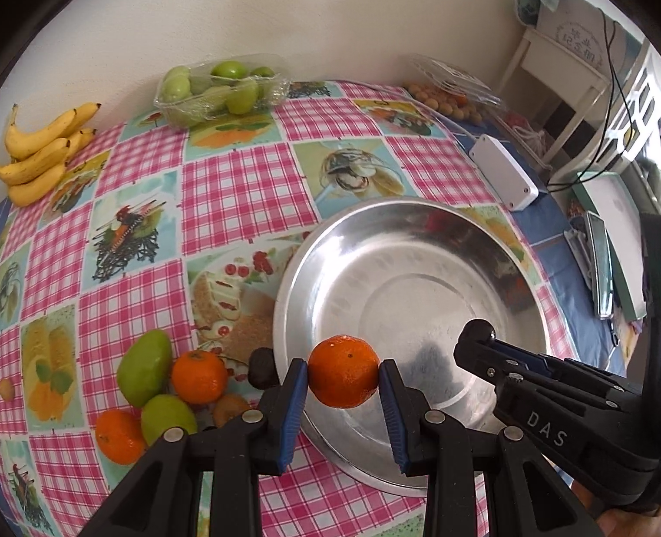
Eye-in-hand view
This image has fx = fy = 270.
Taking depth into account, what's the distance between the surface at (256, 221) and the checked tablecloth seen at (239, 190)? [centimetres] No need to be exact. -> 4 centimetres
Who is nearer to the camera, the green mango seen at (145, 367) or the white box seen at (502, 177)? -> The green mango
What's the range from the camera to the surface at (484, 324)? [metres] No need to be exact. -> 0.16 metres
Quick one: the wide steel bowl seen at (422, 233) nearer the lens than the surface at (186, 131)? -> Yes
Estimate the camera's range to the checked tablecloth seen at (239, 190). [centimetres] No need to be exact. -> 25 centimetres
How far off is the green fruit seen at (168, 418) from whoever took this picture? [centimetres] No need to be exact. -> 11 centimetres
